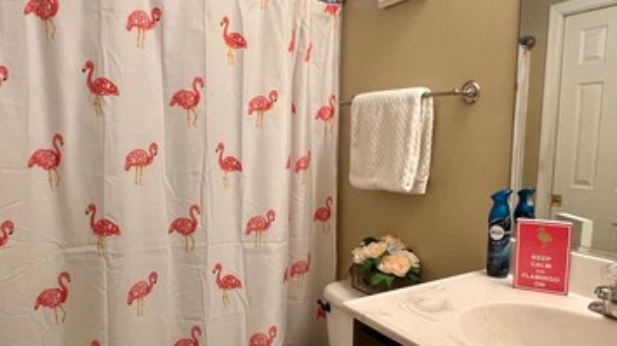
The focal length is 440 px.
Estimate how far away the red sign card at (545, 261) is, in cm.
110.0
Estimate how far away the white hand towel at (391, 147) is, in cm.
149.4
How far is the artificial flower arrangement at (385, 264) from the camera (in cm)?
148.5
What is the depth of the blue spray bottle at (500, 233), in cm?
118.9
